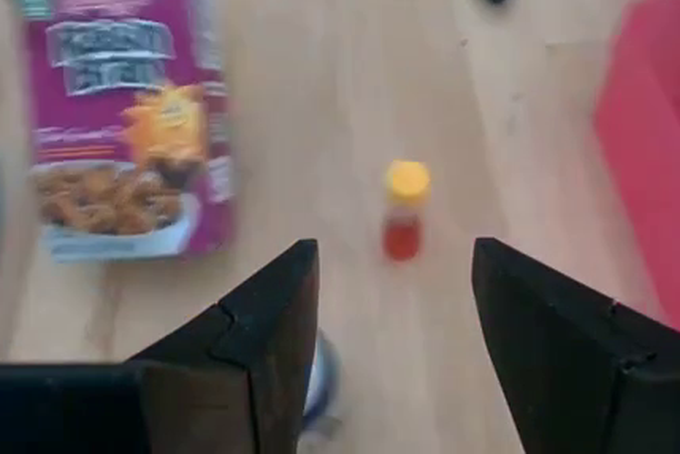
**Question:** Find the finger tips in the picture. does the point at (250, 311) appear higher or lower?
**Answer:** Lower

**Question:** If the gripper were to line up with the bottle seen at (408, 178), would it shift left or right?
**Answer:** Right

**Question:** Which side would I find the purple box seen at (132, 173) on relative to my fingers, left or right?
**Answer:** Left

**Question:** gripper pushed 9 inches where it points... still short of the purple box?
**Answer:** Nope

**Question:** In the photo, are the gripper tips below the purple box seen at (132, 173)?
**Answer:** Yep

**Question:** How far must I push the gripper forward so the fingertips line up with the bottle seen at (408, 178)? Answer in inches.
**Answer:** 3.3 inches

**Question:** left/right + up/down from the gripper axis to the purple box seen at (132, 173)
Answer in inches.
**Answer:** Left by 3.9 inches and down by 0.8 inches

